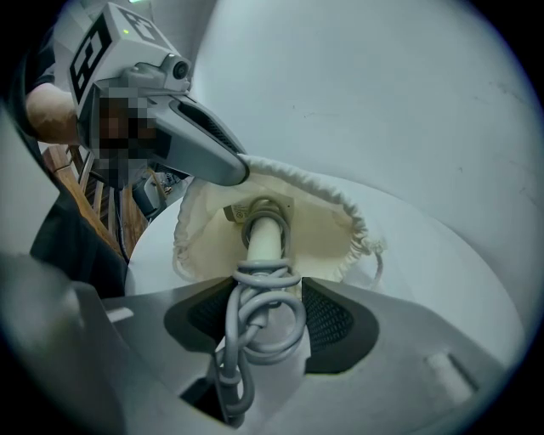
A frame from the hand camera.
1. What's the distance to the hair dryer at [264, 239] from the camera position?
(A) 0.034 m (B) 0.105 m (C) 0.019 m (D) 0.059 m
B
2. Which is closer to the camera if you compare the surface at [335, 296] and the surface at [276, 124]?
(A) the surface at [276, 124] (B) the surface at [335, 296]
B
3. Would you say the surface at [252, 307] lies more than 0.1 m from where the camera is?
(A) Yes (B) No
B
